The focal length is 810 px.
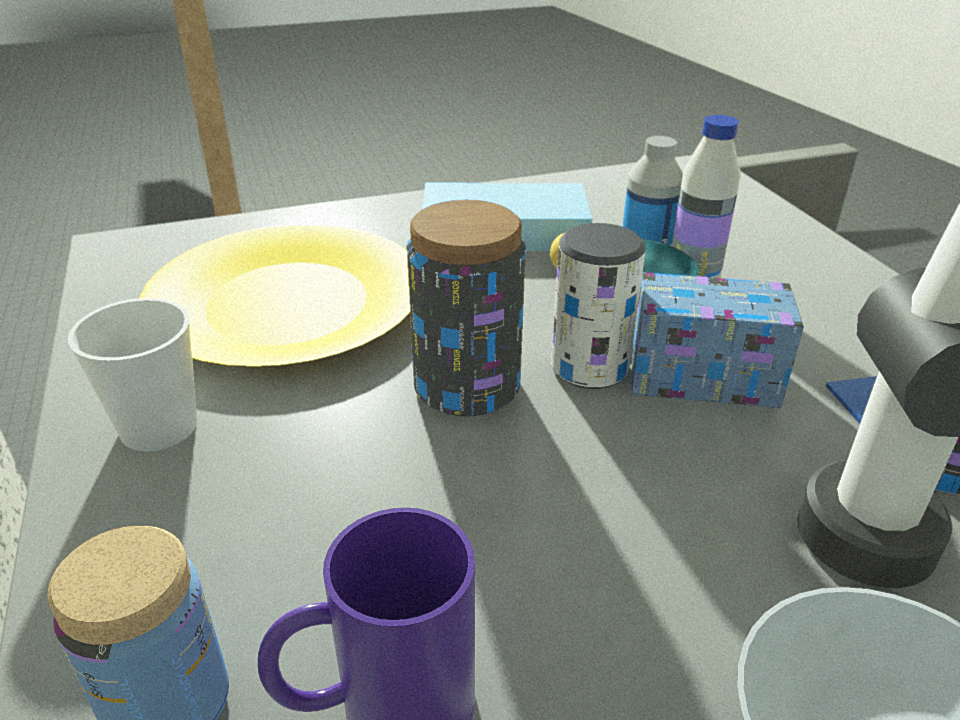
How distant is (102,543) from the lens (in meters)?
0.387

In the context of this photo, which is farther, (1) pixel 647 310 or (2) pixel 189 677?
(1) pixel 647 310

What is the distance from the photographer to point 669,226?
2.713 feet

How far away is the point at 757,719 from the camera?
1.333 feet

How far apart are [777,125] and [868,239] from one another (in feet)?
3.303

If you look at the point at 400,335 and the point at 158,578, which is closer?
the point at 158,578

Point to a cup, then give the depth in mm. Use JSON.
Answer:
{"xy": [145, 380], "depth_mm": 557}

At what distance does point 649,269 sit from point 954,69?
2672 mm

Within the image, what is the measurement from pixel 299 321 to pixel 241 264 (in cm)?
12.8

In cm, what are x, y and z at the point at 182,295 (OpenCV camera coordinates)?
(-28.2, -6.1, 76.5)

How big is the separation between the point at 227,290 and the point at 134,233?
190 mm

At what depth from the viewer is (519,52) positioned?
13.554 ft

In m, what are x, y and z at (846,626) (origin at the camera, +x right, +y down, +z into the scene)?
(0.208, 0.151, 0.458)

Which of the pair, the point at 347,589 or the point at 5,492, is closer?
the point at 347,589

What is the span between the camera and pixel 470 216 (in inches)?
23.11

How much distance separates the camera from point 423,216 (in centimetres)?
58.7

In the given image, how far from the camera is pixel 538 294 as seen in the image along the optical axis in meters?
0.790

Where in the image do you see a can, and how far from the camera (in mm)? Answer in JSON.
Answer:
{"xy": [596, 304], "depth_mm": 614}

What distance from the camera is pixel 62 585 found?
1.202ft
